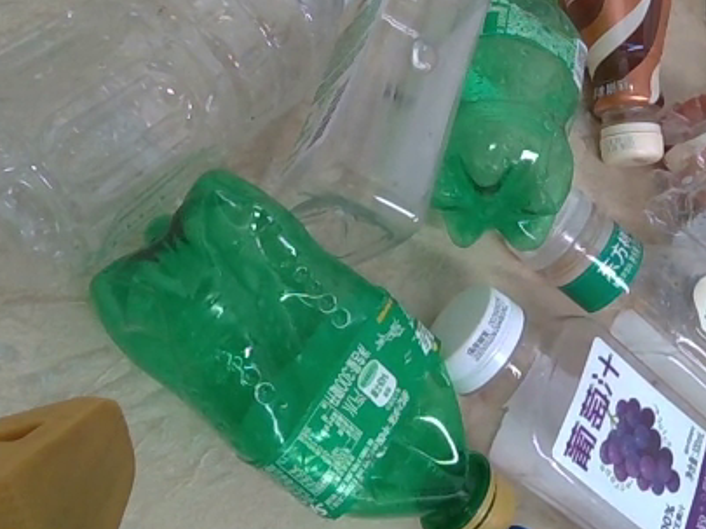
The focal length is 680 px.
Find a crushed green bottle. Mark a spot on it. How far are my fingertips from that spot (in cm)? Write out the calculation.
Where the fingertips would meet: at (460, 422), depth ≈ 9.4 cm
Crushed green bottle: at (300, 360), depth ≈ 20.7 cm
Ahead = object depth − fingertip depth = 20.7 − 9.4 = 11.3 cm
Right of the fingertips ≈ -4.8 cm
Down from the fingertips ≈ 2.3 cm
Straight-line distance = √(ahead² + right² + down²) = √(11.3² + (-4.8)² + 2.3²) = 12.5 cm
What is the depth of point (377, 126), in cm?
22.3
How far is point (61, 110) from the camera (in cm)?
17.2
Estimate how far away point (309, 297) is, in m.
0.212
